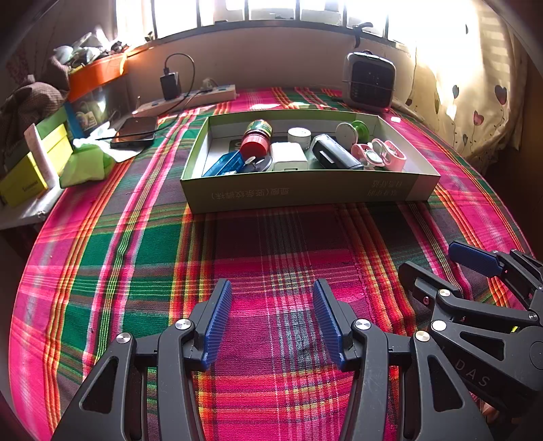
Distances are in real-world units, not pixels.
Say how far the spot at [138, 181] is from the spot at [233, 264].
That's roughly 170 millimeters.

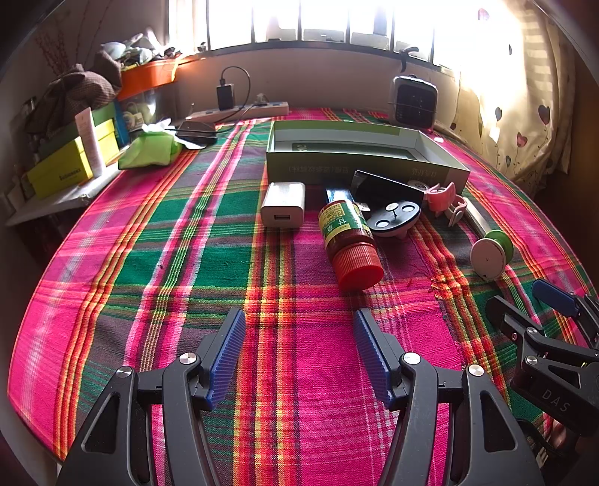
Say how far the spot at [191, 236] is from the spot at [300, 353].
That's roughly 127 millimeters.

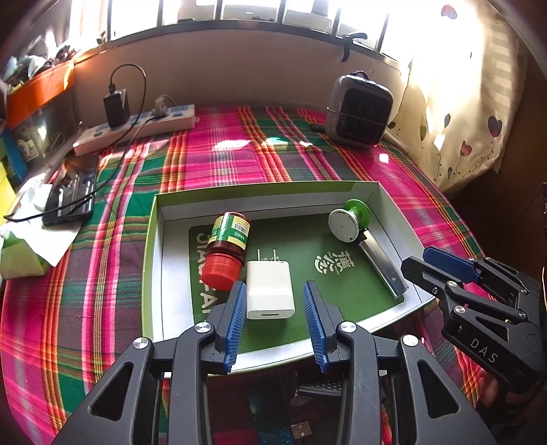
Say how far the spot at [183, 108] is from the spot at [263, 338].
That's roughly 404 millimeters.

